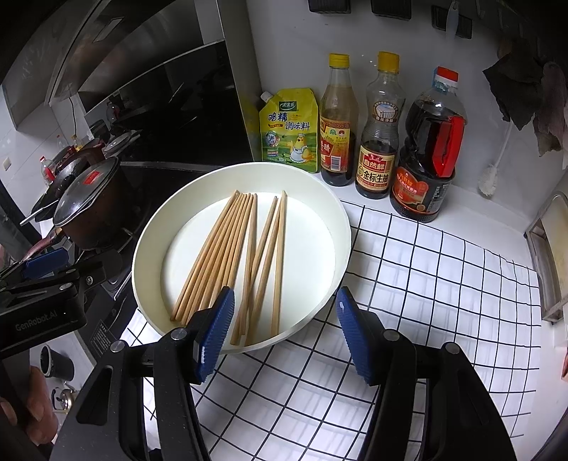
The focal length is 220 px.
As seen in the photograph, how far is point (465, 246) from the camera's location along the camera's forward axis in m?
0.268

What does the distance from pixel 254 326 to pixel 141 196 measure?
0.383 metres

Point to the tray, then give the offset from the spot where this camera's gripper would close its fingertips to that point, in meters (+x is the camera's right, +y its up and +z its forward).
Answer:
(342, 227), offset (0.068, 0.054, 0.128)

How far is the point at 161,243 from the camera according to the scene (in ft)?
1.029

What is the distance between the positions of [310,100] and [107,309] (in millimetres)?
549

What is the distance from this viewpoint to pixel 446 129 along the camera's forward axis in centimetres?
20.2

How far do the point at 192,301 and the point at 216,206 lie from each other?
178 millimetres

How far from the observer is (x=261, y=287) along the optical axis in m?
0.267

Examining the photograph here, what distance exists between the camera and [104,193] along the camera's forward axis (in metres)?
0.273

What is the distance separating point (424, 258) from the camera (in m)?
0.286

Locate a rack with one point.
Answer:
(548,255)

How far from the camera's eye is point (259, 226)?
0.332m

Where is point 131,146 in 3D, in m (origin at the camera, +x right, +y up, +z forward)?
(-0.755, 0.470, 0.806)

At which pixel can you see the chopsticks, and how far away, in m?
(227, 255), 0.300 m

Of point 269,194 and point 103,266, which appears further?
point 269,194

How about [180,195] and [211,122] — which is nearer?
[180,195]

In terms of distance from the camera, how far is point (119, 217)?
0.320 m

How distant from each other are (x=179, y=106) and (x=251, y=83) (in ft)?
0.587

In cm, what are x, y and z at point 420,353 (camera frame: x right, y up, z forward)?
(5.4, -4.4, 6.6)

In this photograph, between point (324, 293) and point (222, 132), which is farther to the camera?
point (222, 132)
